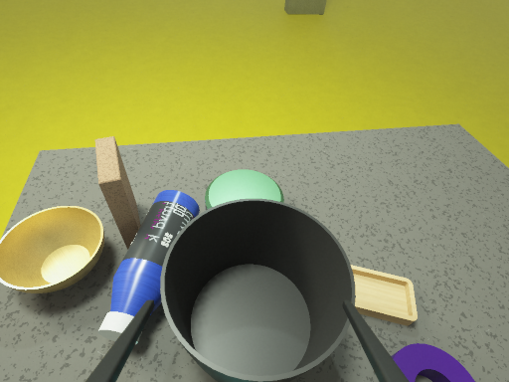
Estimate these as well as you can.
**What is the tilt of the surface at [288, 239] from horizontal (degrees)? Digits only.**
84

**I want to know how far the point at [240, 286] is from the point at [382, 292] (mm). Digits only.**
136

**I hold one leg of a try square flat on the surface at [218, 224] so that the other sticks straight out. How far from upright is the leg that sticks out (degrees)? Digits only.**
85

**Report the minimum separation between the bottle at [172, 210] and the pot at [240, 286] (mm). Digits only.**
15

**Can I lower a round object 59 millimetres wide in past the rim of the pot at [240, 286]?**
Yes

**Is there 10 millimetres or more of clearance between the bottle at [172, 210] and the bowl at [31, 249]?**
Yes

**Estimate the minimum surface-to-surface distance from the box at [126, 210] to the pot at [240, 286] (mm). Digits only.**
67

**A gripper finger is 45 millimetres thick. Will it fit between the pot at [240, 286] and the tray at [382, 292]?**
No

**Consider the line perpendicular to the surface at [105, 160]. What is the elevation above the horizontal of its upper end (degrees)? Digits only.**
90

